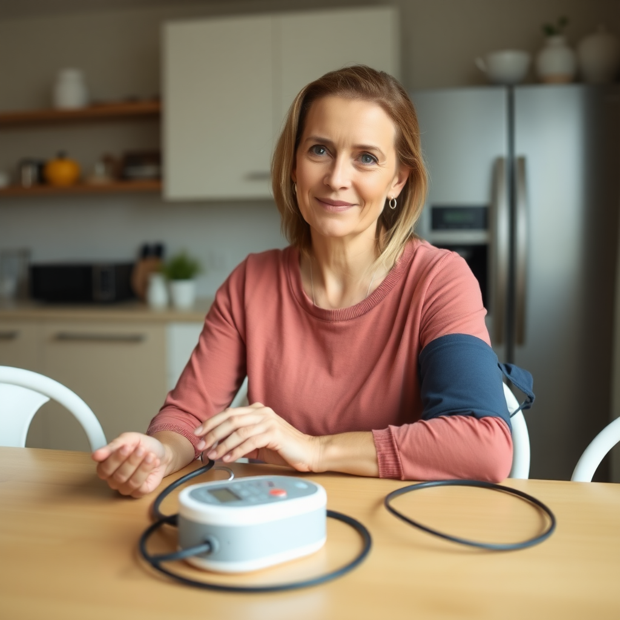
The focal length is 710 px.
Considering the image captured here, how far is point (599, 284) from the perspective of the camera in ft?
9.20

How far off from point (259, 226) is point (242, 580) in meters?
2.93

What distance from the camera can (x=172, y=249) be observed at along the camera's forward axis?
3611mm

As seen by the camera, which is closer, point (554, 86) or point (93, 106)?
point (554, 86)

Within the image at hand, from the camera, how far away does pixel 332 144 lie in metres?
1.26

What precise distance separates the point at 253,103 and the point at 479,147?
0.99 metres

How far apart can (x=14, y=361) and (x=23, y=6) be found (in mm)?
1801

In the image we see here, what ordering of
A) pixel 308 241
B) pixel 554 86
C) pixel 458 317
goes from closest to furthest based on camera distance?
pixel 458 317
pixel 308 241
pixel 554 86

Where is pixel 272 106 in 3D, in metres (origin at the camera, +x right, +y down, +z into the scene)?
(-0.16, -0.88, 3.06)

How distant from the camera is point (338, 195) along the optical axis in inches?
49.8

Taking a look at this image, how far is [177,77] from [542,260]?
1754 millimetres

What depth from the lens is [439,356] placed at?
110cm

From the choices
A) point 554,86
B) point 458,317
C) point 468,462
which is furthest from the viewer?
point 554,86

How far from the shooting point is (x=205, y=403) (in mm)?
1278

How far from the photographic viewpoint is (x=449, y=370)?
1069 millimetres

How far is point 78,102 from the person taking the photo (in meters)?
3.44

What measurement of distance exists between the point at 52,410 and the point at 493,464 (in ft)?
8.47

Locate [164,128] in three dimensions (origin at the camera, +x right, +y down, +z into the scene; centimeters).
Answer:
(-65, -82, 319)

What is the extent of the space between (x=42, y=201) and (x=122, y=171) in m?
0.52

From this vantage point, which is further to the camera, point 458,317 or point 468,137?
point 468,137

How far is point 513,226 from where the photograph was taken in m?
2.81

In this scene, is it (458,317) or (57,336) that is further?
(57,336)

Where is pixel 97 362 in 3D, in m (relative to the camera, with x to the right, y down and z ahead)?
(-0.91, 0.22, 3.04)
